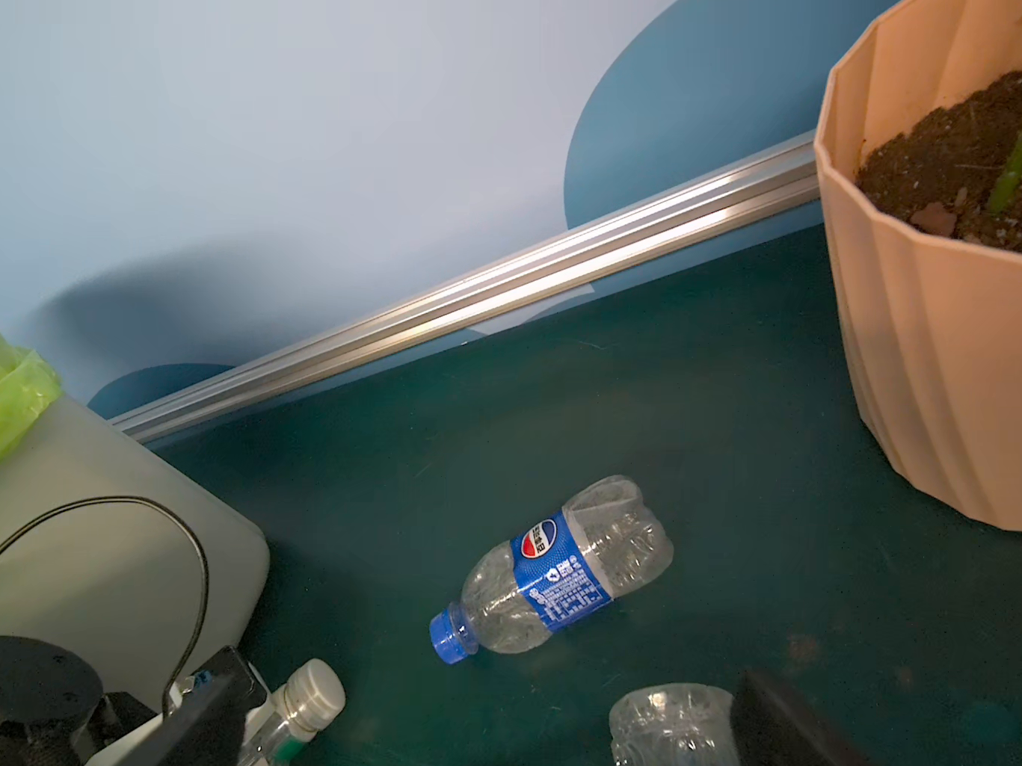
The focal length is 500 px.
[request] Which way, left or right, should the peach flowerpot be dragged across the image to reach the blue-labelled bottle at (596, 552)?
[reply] left
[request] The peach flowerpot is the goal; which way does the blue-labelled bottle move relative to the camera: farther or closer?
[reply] closer
